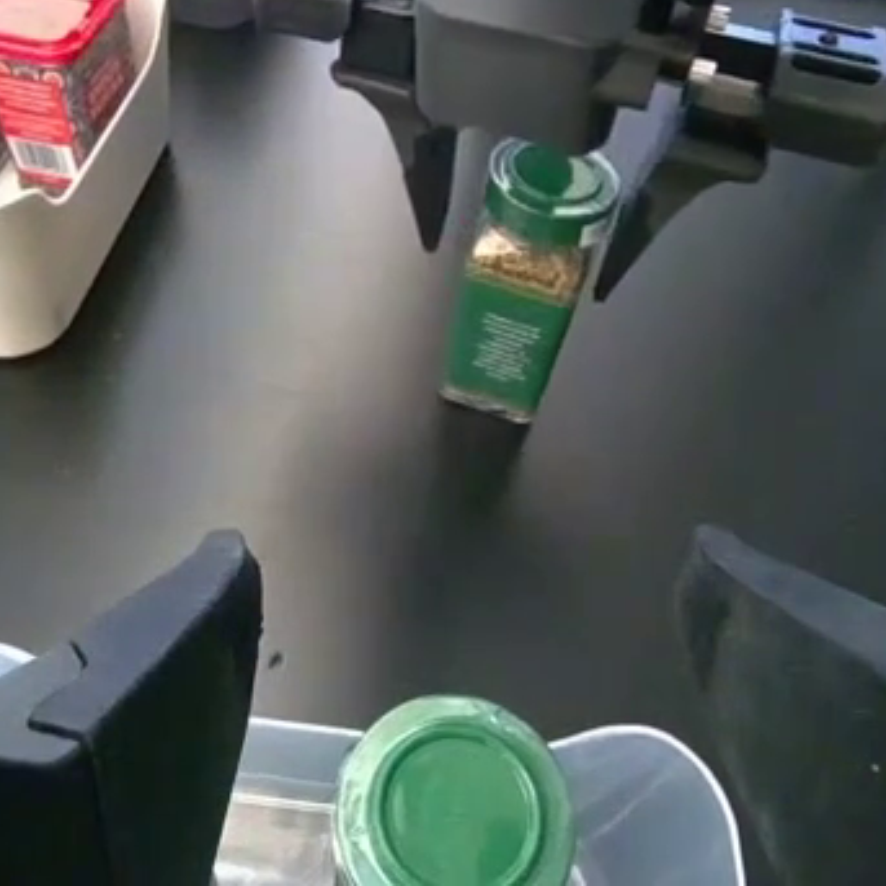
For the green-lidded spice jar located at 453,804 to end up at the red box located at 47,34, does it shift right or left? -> Left
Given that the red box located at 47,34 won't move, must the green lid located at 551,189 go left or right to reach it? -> Left
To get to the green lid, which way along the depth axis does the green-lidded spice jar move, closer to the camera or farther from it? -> Farther
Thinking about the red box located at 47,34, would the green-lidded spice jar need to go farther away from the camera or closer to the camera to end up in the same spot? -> Farther
